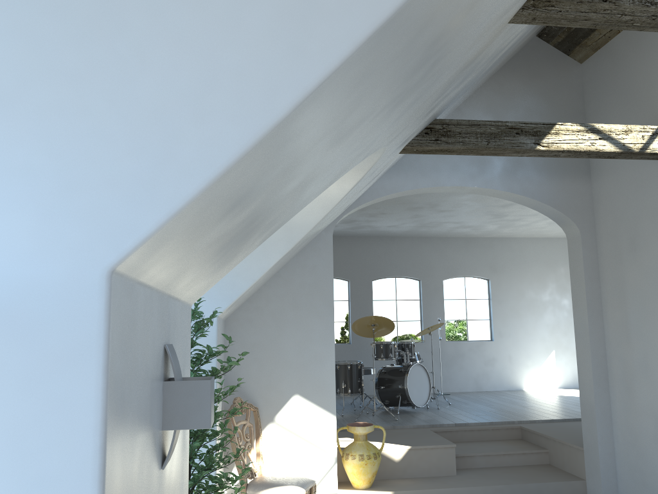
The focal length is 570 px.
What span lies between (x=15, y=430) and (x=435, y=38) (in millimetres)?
1297

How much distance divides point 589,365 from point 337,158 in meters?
4.76

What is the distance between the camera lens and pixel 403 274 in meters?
10.9

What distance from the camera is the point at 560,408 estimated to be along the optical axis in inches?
327

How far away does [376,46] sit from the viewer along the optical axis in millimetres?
1085

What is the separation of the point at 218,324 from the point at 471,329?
307 inches

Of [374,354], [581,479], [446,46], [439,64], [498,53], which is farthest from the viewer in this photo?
[374,354]

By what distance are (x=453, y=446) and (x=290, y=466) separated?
1930 millimetres

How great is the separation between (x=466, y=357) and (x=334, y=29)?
411 inches

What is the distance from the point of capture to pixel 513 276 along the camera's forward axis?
11.2m

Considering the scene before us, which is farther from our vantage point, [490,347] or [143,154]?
[490,347]

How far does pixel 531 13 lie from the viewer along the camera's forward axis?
257cm

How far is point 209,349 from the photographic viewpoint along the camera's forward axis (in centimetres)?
349

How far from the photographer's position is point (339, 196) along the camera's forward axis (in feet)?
12.8

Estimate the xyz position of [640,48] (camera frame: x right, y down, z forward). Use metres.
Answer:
(2.85, -1.81, 5.20)

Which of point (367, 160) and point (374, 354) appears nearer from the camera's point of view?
point (367, 160)

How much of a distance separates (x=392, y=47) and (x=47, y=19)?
654mm

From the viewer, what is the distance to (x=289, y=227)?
4.04 meters

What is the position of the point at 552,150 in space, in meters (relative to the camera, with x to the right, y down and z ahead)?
(1.80, -0.77, 4.58)

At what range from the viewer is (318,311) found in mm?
5375

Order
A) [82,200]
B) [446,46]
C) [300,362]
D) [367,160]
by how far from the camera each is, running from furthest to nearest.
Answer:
[300,362] > [367,160] > [446,46] > [82,200]

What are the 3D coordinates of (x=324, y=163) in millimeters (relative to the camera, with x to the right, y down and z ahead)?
(-14, -269, 1843)

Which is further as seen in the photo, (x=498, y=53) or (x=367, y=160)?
(x=498, y=53)
